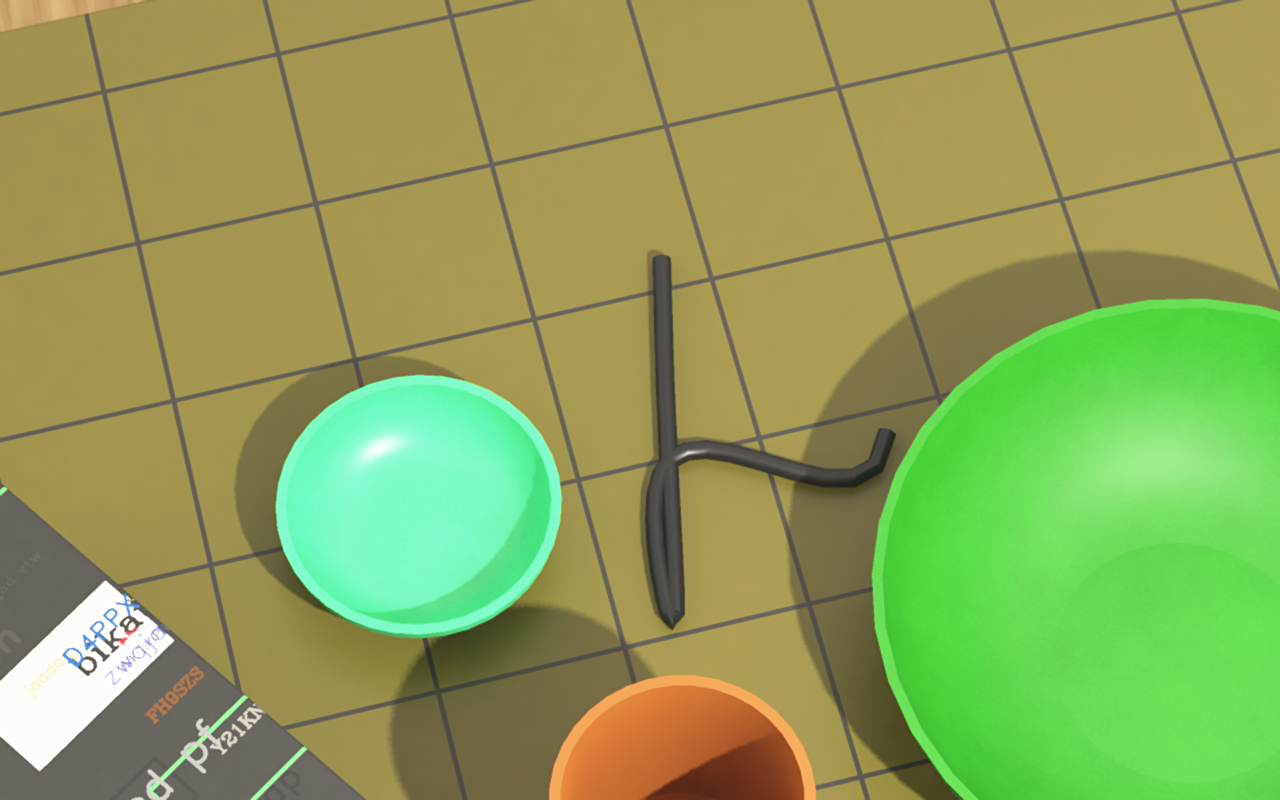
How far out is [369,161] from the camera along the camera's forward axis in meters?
1.256

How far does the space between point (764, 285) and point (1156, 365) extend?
0.131 meters

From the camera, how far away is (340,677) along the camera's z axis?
3.857 feet

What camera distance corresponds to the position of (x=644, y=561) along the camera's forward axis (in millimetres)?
1193

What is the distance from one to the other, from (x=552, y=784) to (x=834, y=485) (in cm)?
17.7

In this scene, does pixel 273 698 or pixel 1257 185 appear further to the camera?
pixel 1257 185

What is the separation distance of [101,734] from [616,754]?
0.479 ft

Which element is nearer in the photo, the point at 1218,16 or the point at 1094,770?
the point at 1094,770

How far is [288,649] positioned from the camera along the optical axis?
1180 mm

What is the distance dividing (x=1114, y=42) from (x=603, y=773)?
1.054ft

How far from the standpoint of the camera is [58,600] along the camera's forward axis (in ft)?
3.654

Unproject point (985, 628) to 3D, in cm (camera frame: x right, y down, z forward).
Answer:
(10.4, 6.9, 117.1)

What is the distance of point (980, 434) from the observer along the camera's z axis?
117.3 cm

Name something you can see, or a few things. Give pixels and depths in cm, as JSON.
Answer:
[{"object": "bowl", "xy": [418, 506], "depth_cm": 119.7}]

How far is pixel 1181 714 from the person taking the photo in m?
1.166

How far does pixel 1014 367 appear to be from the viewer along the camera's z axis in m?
1.167

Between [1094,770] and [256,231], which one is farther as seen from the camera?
[256,231]

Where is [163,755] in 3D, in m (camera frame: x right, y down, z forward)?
(-0.134, 0.100, 1.093)
